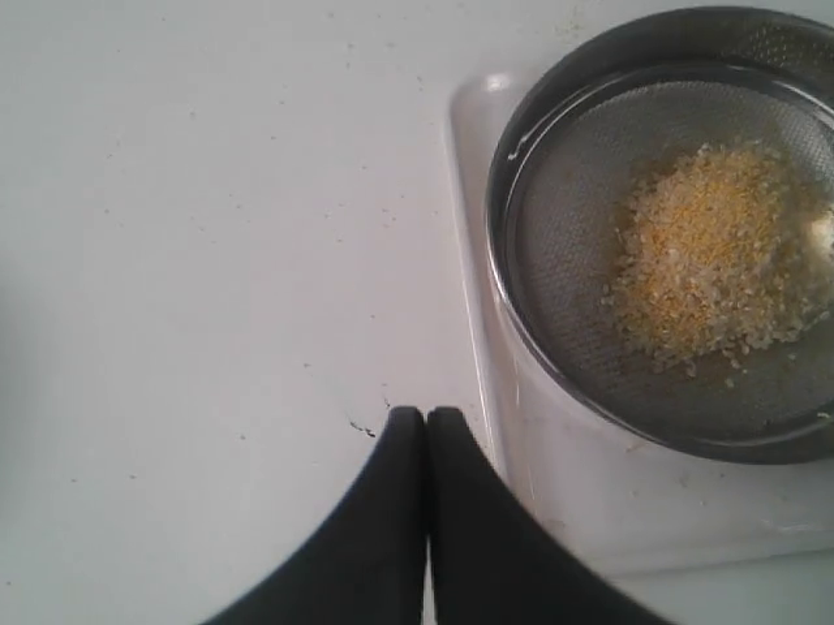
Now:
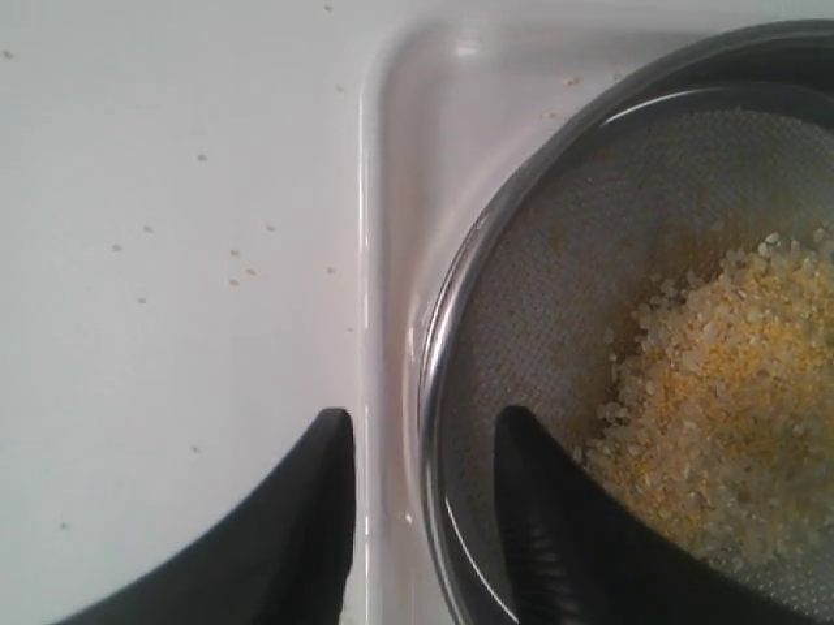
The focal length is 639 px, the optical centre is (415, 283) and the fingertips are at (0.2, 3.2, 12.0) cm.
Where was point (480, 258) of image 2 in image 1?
[522, 194]
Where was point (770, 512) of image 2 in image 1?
[749, 300]
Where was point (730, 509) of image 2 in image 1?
[719, 303]
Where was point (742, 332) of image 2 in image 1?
[693, 193]
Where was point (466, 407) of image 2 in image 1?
[529, 277]
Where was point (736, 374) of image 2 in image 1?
[693, 214]
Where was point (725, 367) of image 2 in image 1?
[685, 213]
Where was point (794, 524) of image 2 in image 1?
[773, 310]
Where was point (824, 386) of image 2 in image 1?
[750, 205]
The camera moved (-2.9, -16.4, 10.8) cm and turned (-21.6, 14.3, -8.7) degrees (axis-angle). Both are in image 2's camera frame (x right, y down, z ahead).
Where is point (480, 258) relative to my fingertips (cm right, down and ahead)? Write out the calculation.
Same point in image 1: (522, 194)
Lens distortion: small
Without the rotation = (522, 194) rotated by (21.6, -14.3, 8.7) degrees = (397, -68)
Parallax in y = -68 - 258 = -326 px
Pixels from centre = -68 - 283 = -351 px
Depth = (focal length * move down - pixels from centre * move ahead) / parallax = (639 * (-16.4) - (-351) * 10.8) / (-326) = (-10479.6 - (-3790.8)) / (-326) = -6688.8 / (-326) = 20.5 cm
Right of the camera = (x - centre x) * depth / focal length = (480 - 415) * 20.5 / 639 = 2.1 cm
Down from the camera = (y - centre y) * depth / focal length = (258 - 283) * 20.5 / 639 = -0.8 cm
Offset = (right, down, depth) - fingertips = (2.1, -0.8, 20.5) - (0.2, 3.2, 12.0) = (1.9, -4.0, 8.5) cm
Would closing now pinch that exact spot? no
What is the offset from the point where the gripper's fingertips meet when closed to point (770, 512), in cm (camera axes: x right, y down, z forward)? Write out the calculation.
Same point in image 1: (749, 300)
Lens distortion: small
Without the rotation = (749, 300) rotated by (21.6, -14.3, 8.7) degrees = (588, 97)
Parallax in y = 97 - 512 = -415 px
Pixels from centre = 97 - 283 = -186 px
Depth = (focal length * move down - pixels from centre * move ahead) / parallax = (639 * (-16.4) - (-186) * 10.8) / (-415) = (-10479.6 - (-2008.8)) / (-415) = -8470.8 / (-415) = 20.4 cm
Right of the camera: about 11.1 cm
Down from the camera: about 7.2 cm
Offset = (right, down, depth) - fingertips = (11.1, 7.2, 20.4) - (0.2, 3.2, 12.0) = (10.9, 4.0, 8.4) cm
Would closing now pinch that exact spot? no
